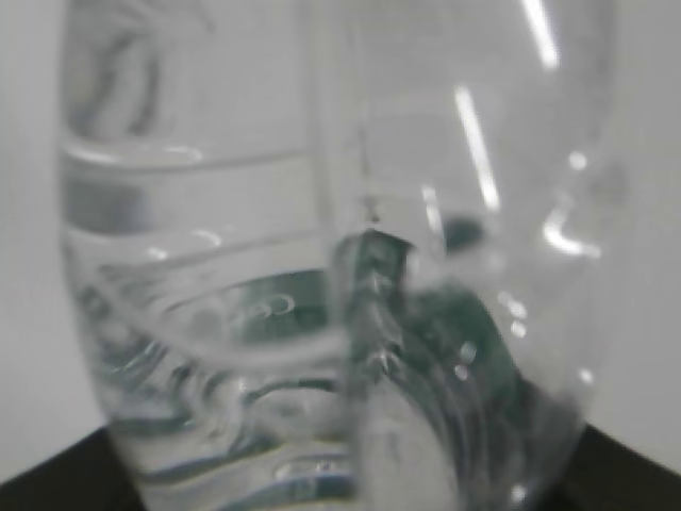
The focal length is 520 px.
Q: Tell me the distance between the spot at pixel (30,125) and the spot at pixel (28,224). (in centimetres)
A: Around 6 centimetres.
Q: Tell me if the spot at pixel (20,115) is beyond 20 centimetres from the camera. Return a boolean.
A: True
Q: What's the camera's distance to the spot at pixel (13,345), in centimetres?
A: That's 27 centimetres.
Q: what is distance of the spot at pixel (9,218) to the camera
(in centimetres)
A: Somewhere near 27 centimetres.
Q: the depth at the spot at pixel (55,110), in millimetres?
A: Roughly 321 millimetres.
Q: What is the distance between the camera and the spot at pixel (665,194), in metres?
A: 0.28 metres.
